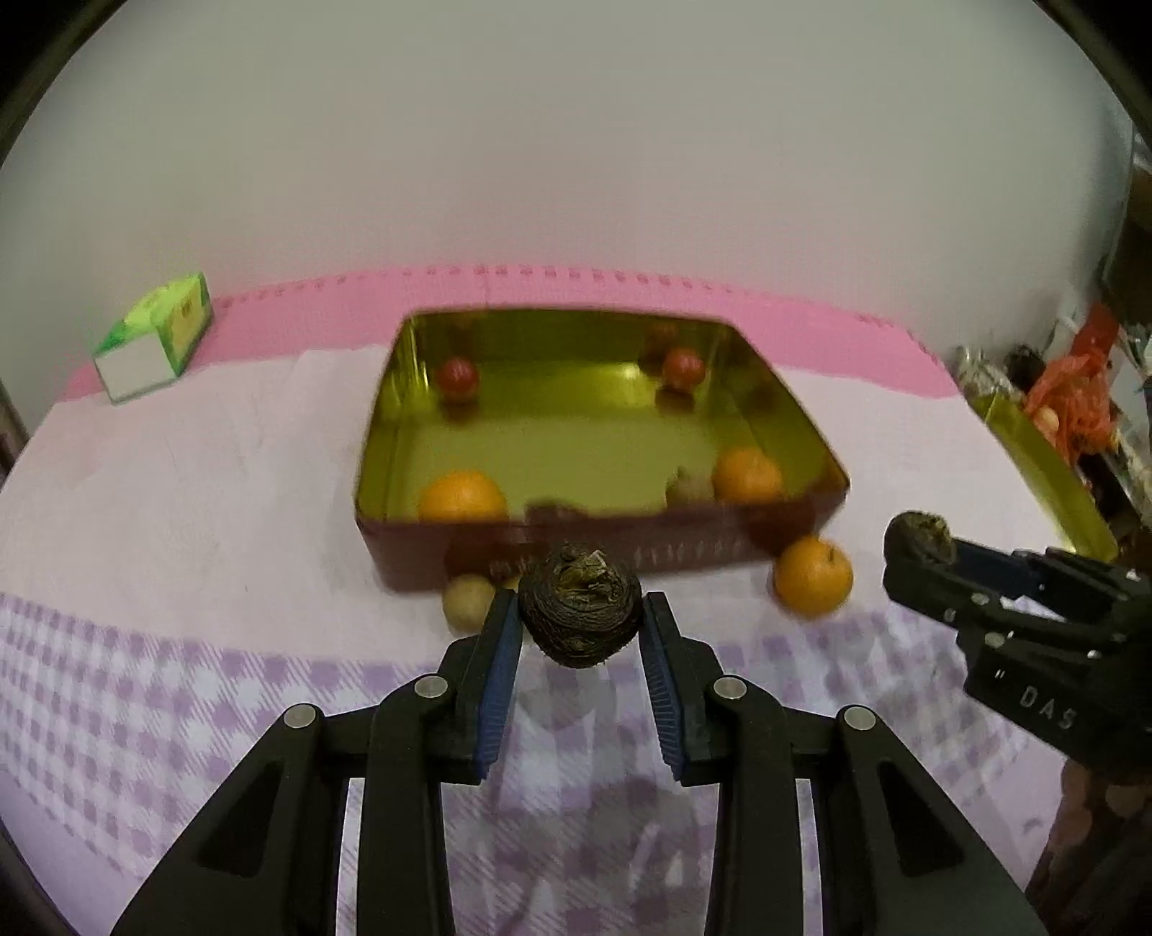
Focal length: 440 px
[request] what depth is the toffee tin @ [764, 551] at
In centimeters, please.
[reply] Roughly 21.2 cm.
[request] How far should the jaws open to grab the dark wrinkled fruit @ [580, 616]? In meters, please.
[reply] It's about 0.030 m across.
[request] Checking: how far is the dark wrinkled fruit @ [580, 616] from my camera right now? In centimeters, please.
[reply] 10.7 cm.
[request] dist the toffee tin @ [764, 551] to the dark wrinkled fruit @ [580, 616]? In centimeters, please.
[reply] Straight line: 14.1 cm.
